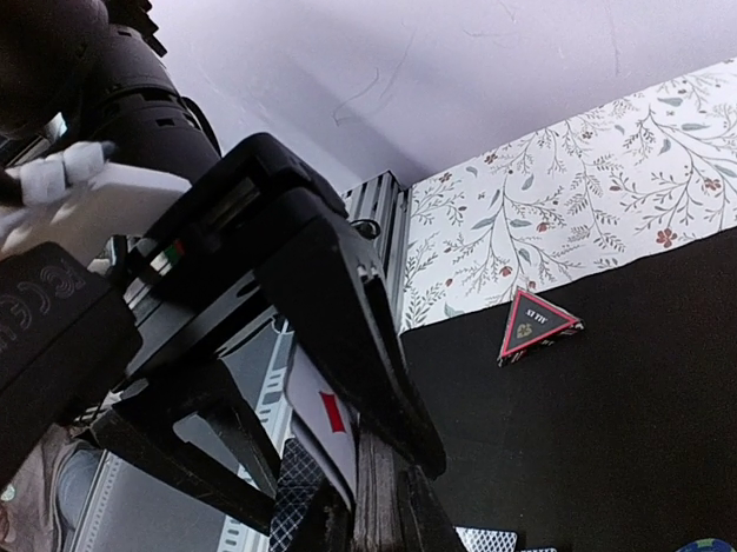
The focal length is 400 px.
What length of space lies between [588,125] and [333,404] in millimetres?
447

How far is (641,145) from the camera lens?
322mm

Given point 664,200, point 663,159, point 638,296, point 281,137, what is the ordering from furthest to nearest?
point 281,137, point 663,159, point 664,200, point 638,296

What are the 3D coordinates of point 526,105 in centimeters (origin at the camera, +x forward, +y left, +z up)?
(48.3, -21.5, 23.2)

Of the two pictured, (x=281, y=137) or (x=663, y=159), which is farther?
(x=281, y=137)

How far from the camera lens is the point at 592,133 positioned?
1.238ft

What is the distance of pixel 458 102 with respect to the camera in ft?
1.65

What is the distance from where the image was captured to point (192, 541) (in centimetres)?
32.7

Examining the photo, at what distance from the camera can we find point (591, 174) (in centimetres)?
34.3

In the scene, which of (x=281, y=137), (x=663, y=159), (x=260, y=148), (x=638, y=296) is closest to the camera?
(x=260, y=148)

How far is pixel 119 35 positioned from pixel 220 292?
0.12 m

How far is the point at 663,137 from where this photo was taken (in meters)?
0.31

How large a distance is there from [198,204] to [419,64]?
1.560 ft

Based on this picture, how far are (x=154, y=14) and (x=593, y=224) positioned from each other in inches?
25.04

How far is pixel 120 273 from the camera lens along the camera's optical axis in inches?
3.57

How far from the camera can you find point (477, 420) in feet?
0.86

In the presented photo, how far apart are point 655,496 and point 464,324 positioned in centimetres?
20.2

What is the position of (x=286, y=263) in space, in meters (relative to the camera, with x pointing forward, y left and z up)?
(0.084, 0.017, 0.003)

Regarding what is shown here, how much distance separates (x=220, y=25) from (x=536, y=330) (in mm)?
546

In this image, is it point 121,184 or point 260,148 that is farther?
point 260,148

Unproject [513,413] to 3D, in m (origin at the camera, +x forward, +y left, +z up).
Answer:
(0.248, -0.098, -0.093)

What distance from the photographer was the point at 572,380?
0.24 m

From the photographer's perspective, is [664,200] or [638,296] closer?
[638,296]
